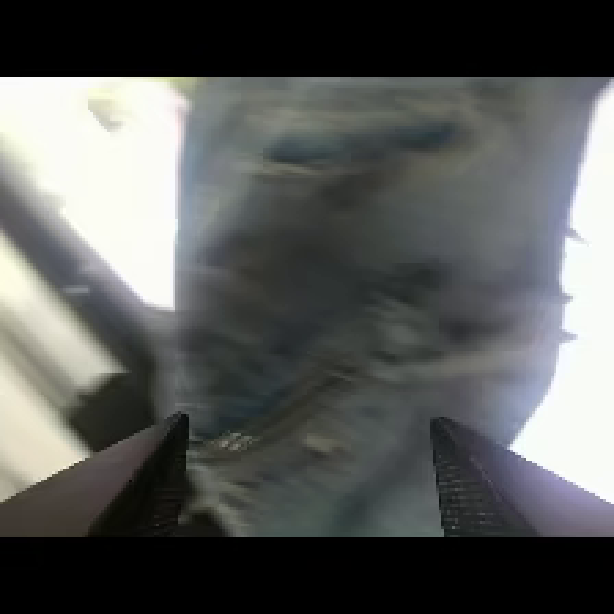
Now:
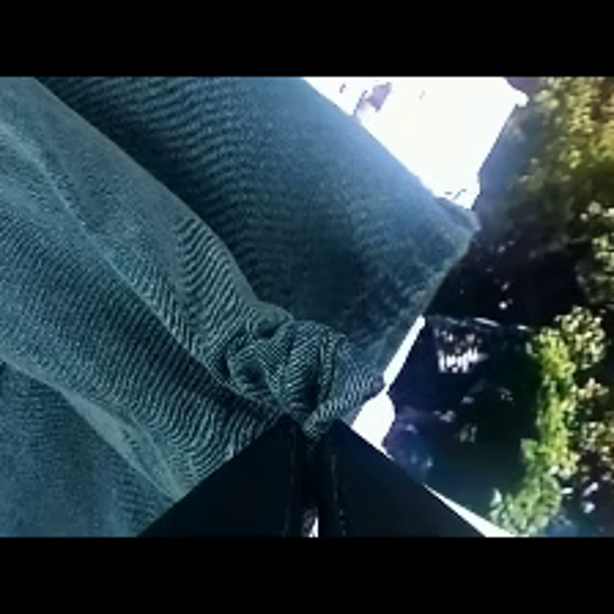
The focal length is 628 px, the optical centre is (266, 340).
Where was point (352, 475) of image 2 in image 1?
on the gripper
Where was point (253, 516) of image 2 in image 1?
on the gripper
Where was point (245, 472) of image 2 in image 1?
on the gripper
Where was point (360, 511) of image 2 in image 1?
on the gripper
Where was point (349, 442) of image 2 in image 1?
on the gripper
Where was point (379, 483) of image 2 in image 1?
on the gripper
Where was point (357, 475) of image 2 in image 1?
on the gripper
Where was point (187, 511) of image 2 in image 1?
on the gripper
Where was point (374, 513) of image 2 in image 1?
on the gripper
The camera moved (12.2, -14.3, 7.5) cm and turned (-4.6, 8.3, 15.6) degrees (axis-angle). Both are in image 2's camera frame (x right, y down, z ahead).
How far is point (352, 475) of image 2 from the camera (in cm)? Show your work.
Match in image 1: it moves with the camera, so can't triangulate
Depth ≈ 12.5 cm
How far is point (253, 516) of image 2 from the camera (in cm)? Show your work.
Match in image 1: it moves with the camera, so can't triangulate
Depth ≈ 10.4 cm
